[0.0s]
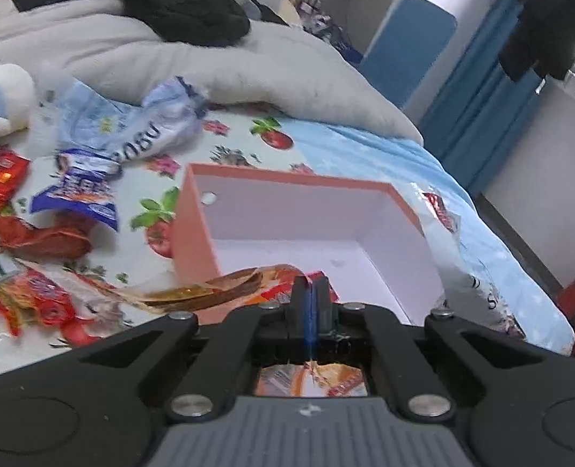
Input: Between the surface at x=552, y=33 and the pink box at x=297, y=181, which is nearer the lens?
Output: the pink box at x=297, y=181
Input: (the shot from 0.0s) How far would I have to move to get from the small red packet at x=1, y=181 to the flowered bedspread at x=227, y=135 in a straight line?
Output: about 42.5 centimetres
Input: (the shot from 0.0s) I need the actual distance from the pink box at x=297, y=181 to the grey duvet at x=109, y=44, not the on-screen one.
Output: about 46.1 centimetres
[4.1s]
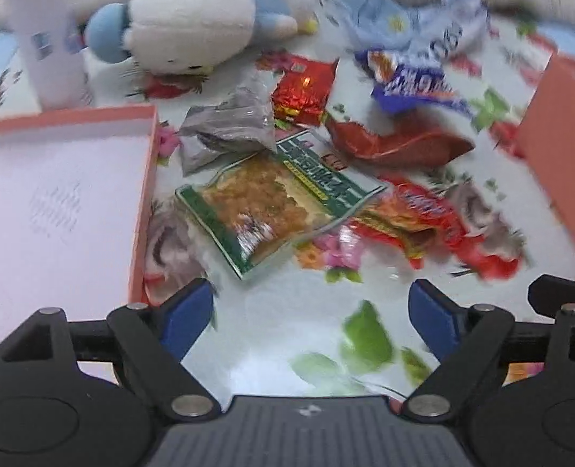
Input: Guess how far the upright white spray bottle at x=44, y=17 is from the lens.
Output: about 25.4 centimetres
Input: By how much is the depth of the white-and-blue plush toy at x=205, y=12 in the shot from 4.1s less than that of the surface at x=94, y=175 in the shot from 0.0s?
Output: 12.1 centimetres
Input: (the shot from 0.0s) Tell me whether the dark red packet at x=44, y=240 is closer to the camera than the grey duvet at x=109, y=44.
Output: yep
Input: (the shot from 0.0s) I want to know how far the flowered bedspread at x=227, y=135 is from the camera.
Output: about 73.7 centimetres
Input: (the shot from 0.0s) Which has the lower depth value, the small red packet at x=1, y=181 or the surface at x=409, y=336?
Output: the surface at x=409, y=336
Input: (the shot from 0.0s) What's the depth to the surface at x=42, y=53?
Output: about 52.4 centimetres
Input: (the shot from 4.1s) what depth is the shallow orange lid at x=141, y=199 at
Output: about 27.0 centimetres
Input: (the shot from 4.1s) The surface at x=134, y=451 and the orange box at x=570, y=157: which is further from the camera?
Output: the orange box at x=570, y=157
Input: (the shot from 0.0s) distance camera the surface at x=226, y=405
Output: about 6.5 centimetres
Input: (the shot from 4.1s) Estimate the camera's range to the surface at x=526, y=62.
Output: about 51.7 centimetres
